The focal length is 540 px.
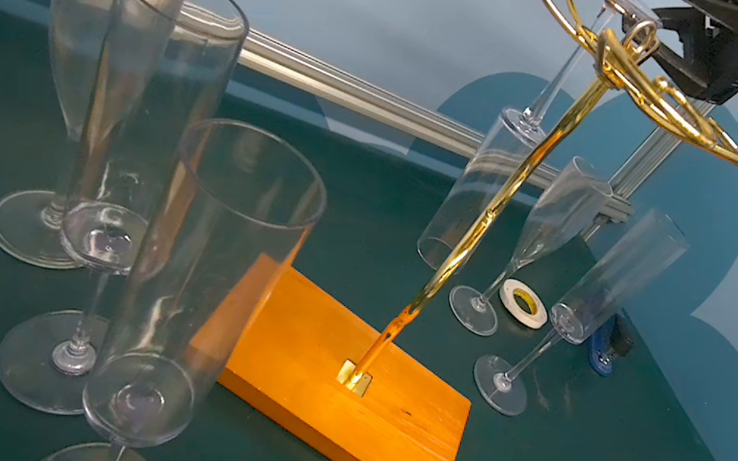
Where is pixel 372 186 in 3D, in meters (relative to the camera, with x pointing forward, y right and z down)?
(0.677, 0.010, -0.046)

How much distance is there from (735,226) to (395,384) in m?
0.648

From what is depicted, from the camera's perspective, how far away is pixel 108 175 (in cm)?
28.1

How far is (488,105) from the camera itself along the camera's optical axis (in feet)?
2.582

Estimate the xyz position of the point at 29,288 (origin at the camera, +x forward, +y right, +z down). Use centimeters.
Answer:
(39.8, -20.4, 3.6)

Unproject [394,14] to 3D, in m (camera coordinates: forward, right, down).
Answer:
(0.662, 0.037, -0.233)

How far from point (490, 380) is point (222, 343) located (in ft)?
1.238

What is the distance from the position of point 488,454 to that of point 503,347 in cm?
14.6

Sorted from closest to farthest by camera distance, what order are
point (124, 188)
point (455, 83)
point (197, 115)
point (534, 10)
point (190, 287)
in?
point (190, 287) < point (197, 115) < point (124, 188) < point (534, 10) < point (455, 83)

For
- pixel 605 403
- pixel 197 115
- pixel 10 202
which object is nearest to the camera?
pixel 197 115

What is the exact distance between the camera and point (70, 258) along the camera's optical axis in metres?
0.424

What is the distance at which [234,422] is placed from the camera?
1.290 ft

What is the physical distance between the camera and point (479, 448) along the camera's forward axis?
479mm

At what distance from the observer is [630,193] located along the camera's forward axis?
3.051 ft

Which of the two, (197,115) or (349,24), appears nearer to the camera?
(197,115)

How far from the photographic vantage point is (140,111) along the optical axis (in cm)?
25.8

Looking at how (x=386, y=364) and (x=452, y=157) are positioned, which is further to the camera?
(x=452, y=157)

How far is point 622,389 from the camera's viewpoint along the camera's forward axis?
66.8 centimetres

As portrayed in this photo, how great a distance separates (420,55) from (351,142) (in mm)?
135

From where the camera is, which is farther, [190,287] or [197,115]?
[197,115]

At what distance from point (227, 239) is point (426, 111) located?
560 mm

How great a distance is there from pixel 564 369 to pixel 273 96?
46.0cm

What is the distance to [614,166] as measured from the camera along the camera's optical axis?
0.941 meters
